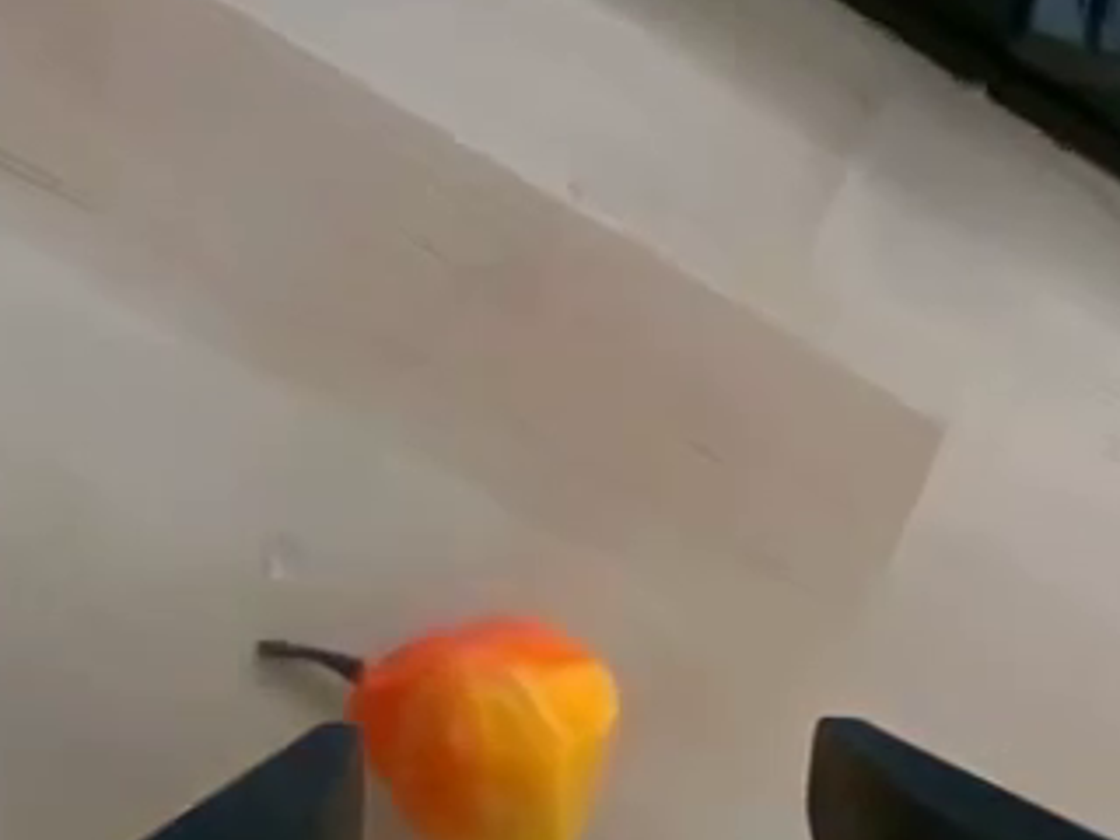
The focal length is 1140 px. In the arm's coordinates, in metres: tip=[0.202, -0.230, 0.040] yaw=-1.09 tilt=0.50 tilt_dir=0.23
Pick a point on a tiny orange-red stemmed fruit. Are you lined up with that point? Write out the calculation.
Tiny orange-red stemmed fruit: pixel (484, 705)
Spot straight below the gripper: (564, 772)
Offset right in the picture ≈ -0.010 m
Offset up in the picture ≈ 0.007 m
Picture right, in the arm's axes = (cos(yaw), sin(yaw)) = (cos(-1.09), sin(-1.09)) = (0.462, -0.887)
Picture up, in the arm's axes = (-sin(yaw), cos(yaw)) = (0.887, 0.462)
Move = offset right × picture right + offset up × picture up = -0.010 × (0.462, -0.887) + 0.007 × (0.887, 0.462) = (0.002, 0.012) m
Goal = tip + move = (0.202, -0.230) + (0.002, 0.012) = (0.204, -0.218) m
Length of the move = √(0.002² + 0.012²) = 0.012 m
Lined up (within 0.02 m)? 0.012 < 0.02, so yes
